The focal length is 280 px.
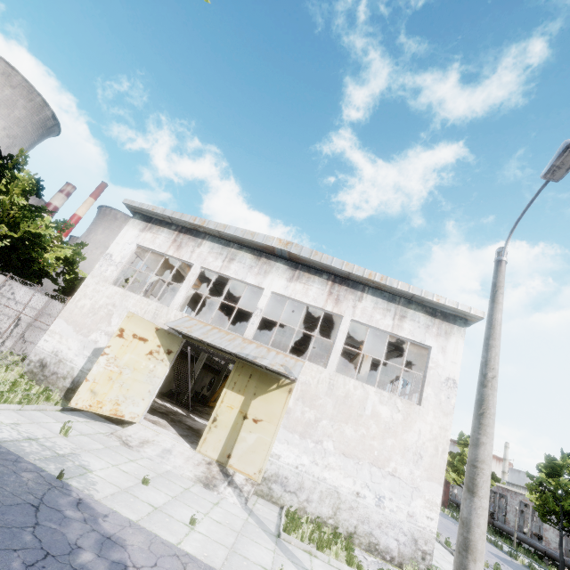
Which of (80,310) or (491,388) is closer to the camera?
(491,388)

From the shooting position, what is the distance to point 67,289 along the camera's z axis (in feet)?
70.6

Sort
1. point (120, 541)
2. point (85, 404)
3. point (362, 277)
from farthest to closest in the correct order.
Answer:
point (362, 277) > point (85, 404) > point (120, 541)

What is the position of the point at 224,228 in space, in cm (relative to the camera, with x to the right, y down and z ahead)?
(-322, -303, 1527)

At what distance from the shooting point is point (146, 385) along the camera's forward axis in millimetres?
12234

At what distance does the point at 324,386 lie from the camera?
1232 cm

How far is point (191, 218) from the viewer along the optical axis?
1564cm

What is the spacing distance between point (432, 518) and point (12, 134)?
9561 centimetres

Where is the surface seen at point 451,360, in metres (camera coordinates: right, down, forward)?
(7.30, 3.31, 12.52)

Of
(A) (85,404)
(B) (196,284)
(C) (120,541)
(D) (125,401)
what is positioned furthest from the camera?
(B) (196,284)

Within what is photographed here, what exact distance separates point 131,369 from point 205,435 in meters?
4.11

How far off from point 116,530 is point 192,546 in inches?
63.8

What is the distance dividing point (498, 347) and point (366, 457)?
7.28m

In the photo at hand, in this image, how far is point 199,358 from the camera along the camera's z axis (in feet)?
83.1

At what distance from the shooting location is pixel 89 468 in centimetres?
741

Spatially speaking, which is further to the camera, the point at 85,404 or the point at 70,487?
the point at 85,404

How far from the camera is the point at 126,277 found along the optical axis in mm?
31078

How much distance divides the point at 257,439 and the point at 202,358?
15100 mm

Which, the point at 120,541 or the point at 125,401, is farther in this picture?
the point at 125,401

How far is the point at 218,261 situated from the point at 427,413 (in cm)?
1195

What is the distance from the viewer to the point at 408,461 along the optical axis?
11.0m

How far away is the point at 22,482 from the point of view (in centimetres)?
573

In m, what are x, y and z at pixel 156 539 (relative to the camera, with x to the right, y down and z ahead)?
(-2.60, 5.13, 5.75)
